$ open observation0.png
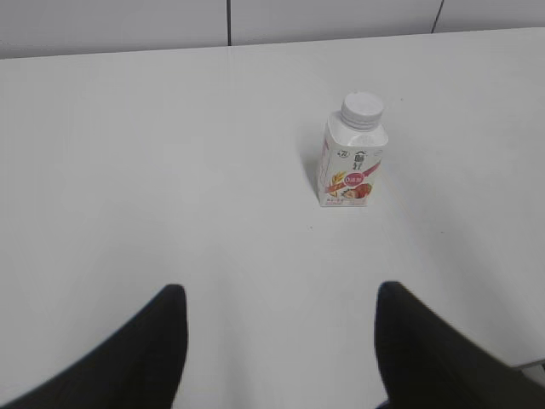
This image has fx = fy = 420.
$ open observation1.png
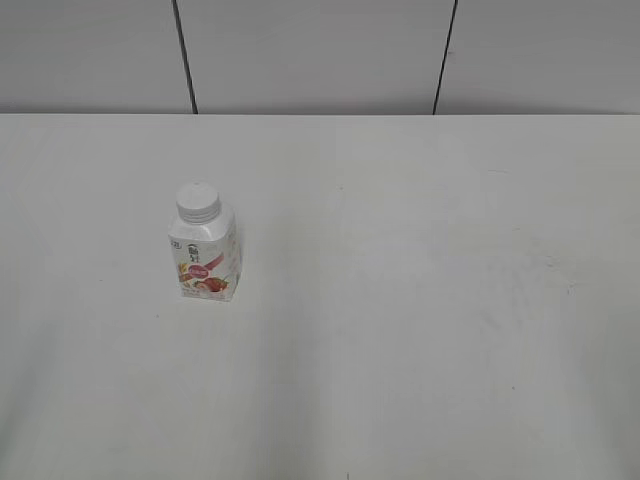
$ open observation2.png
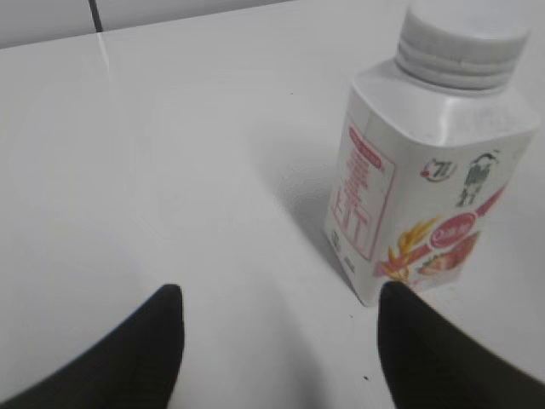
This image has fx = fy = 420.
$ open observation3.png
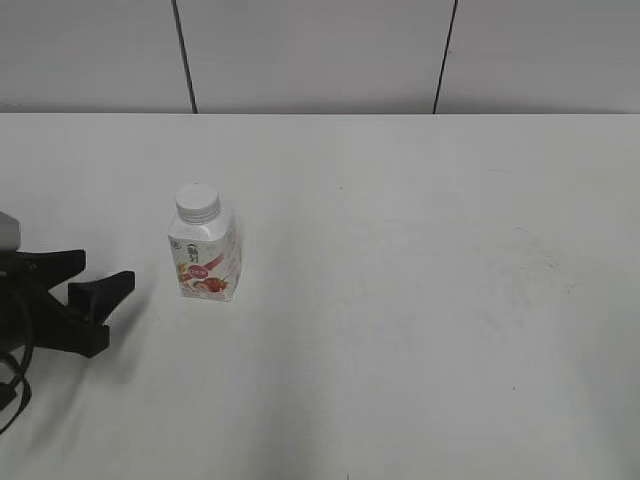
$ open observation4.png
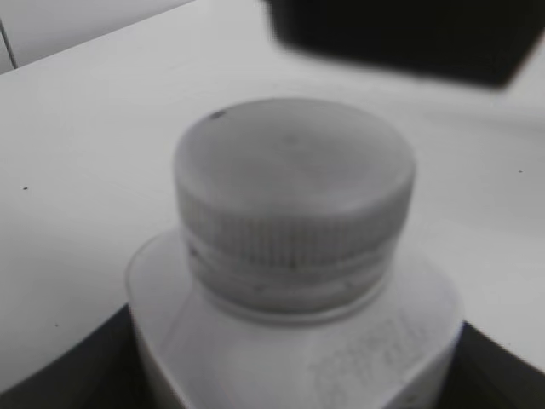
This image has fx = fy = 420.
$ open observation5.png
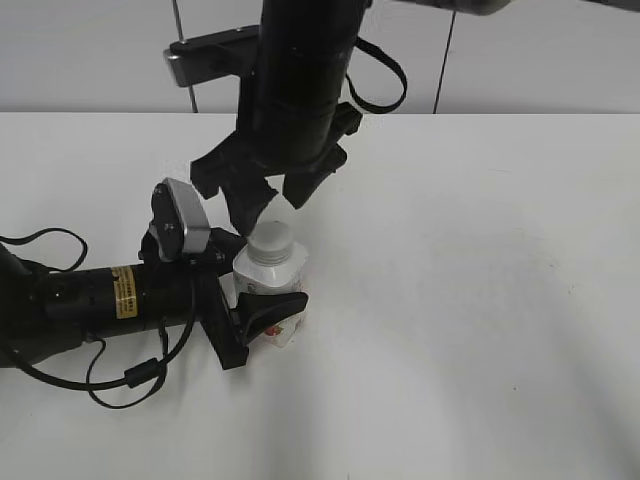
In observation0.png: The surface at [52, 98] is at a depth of 0.570 m.
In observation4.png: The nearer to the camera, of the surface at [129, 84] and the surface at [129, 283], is the surface at [129, 283].
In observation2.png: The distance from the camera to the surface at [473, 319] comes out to 0.181 m.
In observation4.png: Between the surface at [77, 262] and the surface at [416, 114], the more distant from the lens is the surface at [416, 114].
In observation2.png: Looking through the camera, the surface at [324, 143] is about 0.269 m away.
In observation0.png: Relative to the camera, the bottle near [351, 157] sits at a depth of 0.393 m.
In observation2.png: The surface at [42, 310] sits 0.177 m from the camera.
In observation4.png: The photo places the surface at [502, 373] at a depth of 0.075 m.
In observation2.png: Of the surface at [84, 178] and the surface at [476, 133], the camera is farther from the surface at [84, 178].
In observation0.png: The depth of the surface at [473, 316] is 0.379 m.
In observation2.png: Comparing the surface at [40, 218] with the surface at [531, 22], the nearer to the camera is the surface at [40, 218].
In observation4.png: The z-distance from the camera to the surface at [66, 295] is 0.184 m.
